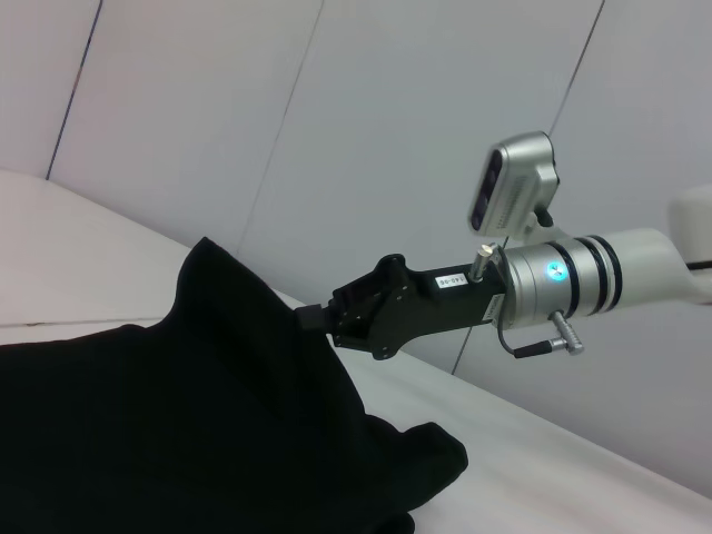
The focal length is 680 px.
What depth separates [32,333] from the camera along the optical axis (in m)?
0.51

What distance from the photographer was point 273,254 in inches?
39.45

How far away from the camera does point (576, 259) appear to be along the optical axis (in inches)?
18.49

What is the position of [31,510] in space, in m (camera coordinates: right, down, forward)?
(-0.141, 0.106, 0.305)

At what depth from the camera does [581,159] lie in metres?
0.84

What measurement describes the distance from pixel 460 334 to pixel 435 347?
38 millimetres

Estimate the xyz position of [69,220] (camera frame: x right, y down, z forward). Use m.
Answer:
(-0.377, -0.069, 0.924)

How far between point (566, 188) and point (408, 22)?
31.0 cm

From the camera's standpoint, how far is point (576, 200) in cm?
83.8

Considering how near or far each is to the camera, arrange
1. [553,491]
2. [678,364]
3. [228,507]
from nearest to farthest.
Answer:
[228,507] < [553,491] < [678,364]

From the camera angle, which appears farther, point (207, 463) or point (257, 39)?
point (257, 39)

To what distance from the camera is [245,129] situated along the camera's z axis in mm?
1017

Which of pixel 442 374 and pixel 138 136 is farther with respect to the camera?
pixel 138 136

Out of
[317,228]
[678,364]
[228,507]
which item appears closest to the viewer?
[228,507]

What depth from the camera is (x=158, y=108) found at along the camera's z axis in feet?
3.50

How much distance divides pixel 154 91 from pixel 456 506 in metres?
0.83

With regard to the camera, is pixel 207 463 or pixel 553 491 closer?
pixel 207 463

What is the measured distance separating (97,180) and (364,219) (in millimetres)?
470

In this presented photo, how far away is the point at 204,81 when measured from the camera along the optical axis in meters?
1.04

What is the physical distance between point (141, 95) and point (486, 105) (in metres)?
0.55

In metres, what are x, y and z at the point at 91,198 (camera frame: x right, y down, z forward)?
(-0.420, -0.120, 1.119)

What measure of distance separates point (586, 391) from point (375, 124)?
0.44 metres

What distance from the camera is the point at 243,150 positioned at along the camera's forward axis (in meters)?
1.02
